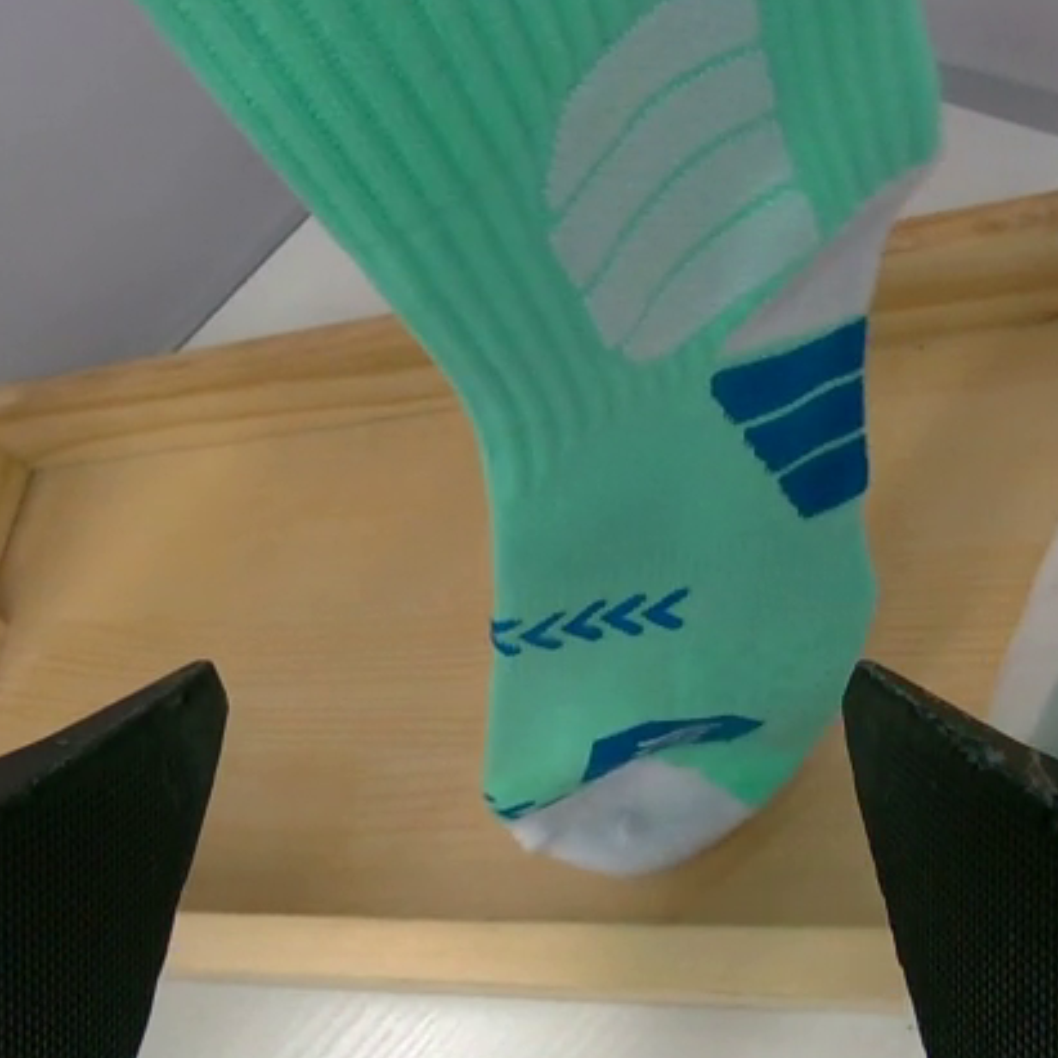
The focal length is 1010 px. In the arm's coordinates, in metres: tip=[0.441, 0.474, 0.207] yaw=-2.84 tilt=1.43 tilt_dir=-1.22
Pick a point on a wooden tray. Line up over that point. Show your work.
Wooden tray: at (261, 508)
Where the gripper would land: (724, 920)
Error right in the picture ≈ -0.181 m
Error up in the picture ≈ 0.177 m
Picture right, in the arm's axes = (cos(yaw), sin(yaw)) = (cos(-2.84), sin(-2.84)) = (-0.955, -0.297)
Picture up, in the arm's axes = (-sin(yaw), cos(yaw)) = (0.297, -0.955)
Move = error right × picture right + error up × picture up = -0.181 × (-0.955, -0.297) + 0.177 × (0.297, -0.955) = (0.225, -0.115) m
New position = tip + move = (0.441, 0.474) + (0.225, -0.115) = (0.666, 0.359) m
Distance to move = √(0.225² + (-0.115)²) = 0.253 m
Already lined up (within 0.02 m)? 0.253 ≥ 0.02, so no
